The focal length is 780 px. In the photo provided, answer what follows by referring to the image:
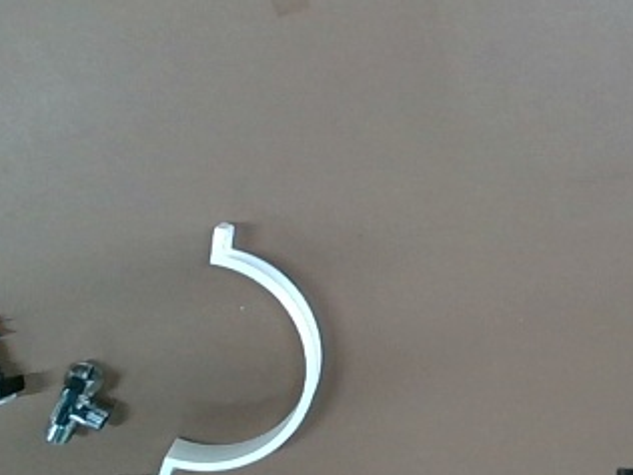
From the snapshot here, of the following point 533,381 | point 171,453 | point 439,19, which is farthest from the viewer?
point 171,453

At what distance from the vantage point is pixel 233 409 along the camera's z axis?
59.3 centimetres

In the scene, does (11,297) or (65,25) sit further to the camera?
(11,297)

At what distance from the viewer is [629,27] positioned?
0.495 metres

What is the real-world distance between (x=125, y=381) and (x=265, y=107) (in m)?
0.228

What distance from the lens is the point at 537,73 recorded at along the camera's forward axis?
512 mm

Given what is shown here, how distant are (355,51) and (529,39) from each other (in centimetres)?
11.9

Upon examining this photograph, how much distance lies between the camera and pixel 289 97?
542 mm

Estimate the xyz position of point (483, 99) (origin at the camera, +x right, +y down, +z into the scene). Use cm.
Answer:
(11.5, -9.5, 52.1)

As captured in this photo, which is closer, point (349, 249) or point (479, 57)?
point (479, 57)

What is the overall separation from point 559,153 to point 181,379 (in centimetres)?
31.9

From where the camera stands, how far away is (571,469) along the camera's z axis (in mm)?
563

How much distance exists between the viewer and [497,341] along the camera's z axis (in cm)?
55.2

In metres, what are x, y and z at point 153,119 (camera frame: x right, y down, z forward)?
(-0.112, -0.083, 0.561)

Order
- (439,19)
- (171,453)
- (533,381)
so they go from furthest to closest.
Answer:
(171,453), (533,381), (439,19)

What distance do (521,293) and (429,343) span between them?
76 millimetres

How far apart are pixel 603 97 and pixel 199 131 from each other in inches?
11.10

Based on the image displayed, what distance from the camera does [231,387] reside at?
0.590 metres

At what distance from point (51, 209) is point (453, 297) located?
0.961 feet

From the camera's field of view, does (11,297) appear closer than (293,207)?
No

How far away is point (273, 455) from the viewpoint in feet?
1.955

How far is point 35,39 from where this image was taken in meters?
0.562

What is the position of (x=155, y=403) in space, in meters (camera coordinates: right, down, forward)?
(-0.116, 0.121, 0.602)
